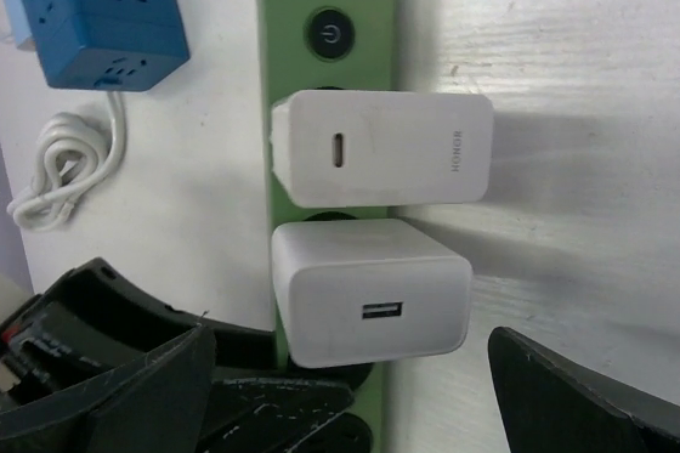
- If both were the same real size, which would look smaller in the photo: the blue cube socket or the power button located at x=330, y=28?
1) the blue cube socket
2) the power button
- 1) the blue cube socket
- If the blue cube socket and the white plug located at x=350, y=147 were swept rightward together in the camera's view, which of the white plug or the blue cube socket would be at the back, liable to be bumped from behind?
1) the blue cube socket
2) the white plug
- 1) the blue cube socket
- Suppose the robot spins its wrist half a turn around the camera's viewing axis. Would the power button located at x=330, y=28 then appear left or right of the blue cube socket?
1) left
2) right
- 1) left
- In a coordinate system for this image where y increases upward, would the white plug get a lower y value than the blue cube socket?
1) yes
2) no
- 1) yes
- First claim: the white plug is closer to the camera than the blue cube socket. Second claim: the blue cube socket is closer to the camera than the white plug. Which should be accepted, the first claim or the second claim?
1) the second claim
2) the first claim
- 2) the first claim
